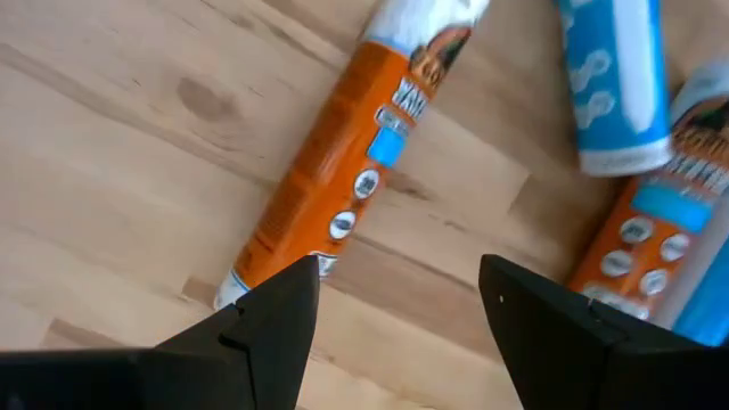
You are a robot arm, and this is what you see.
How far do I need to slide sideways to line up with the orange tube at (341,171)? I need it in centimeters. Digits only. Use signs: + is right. -2.6
